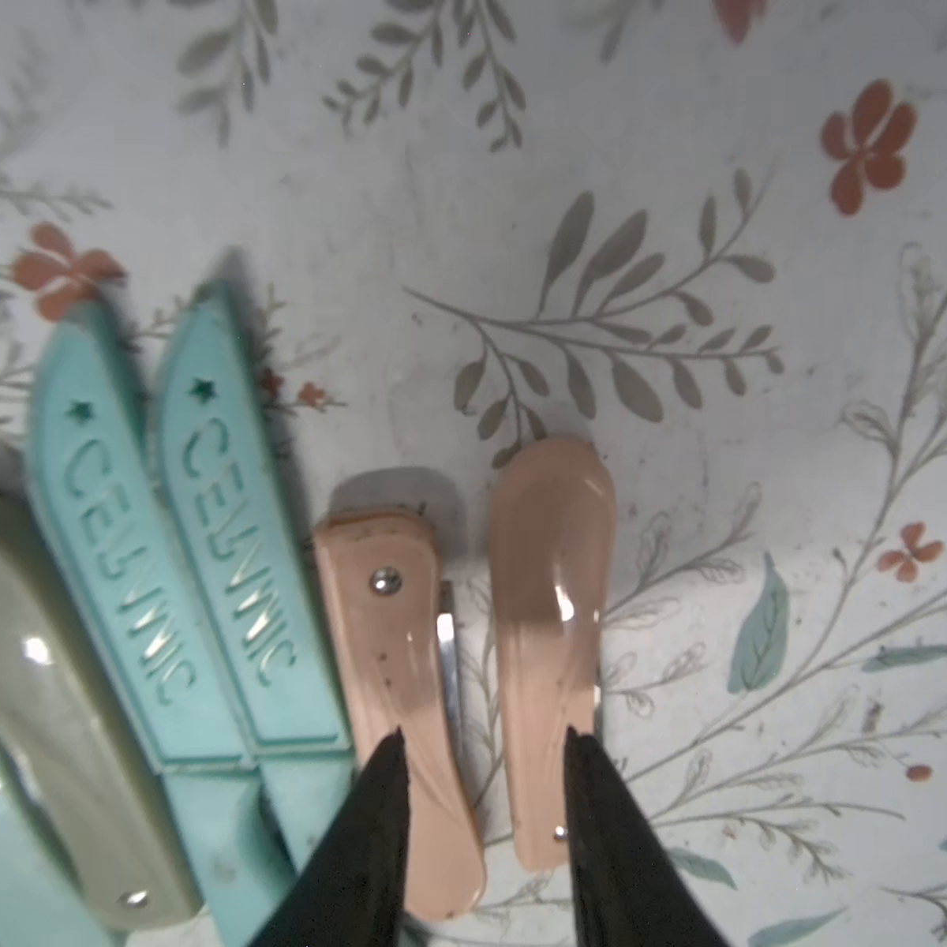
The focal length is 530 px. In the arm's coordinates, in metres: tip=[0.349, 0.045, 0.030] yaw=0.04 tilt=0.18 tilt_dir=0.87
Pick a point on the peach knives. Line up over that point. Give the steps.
Peach knives: pixel (385, 640)
Spot straight below the gripper: (486, 677)
Offset right in the picture: about -0.019 m
Offset up in the picture: about 0.018 m
Picture right, in the arm's axes = (cos(yaw), sin(yaw)) = (cos(0.04), sin(0.04)) = (0.999, 0.040)
Picture up, in the arm's axes = (-sin(yaw), cos(yaw)) = (-0.040, 0.999)
Move = offset right * picture right + offset up * picture up = -0.019 * (0.999, 0.040) + 0.018 * (-0.040, 0.999) = (-0.020, 0.017) m
Goal = tip + move = (0.349, 0.045) + (-0.020, 0.017) = (0.329, 0.062) m
Length of the move = sqrt((-0.020)^2 + 0.017^2) = 0.026 m
Lined up before the move (within 0.02 m)? 0.026 >= 0.02, so no
